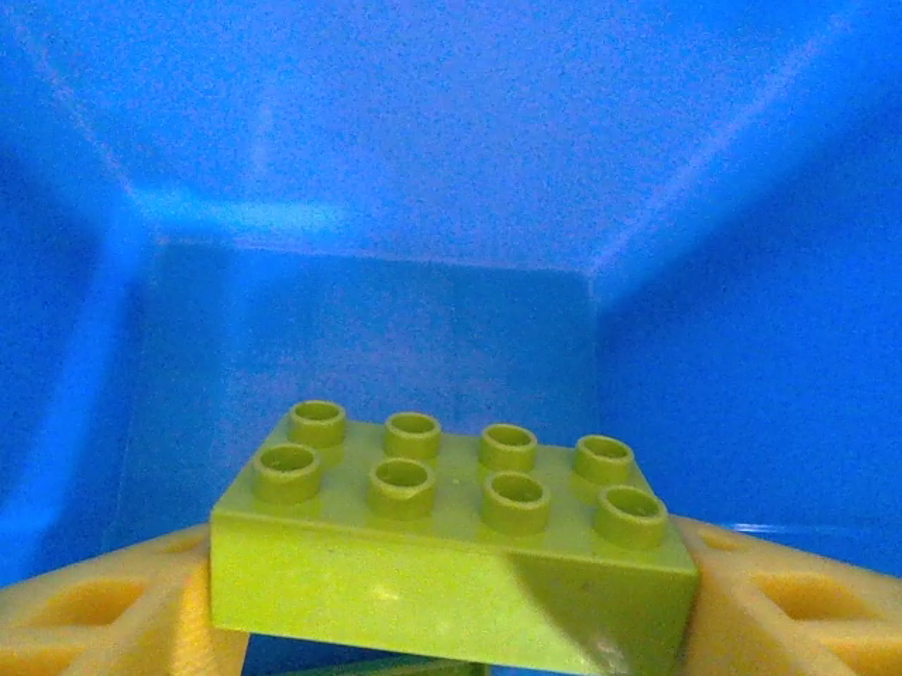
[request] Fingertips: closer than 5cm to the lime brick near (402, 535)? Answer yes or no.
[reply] Yes
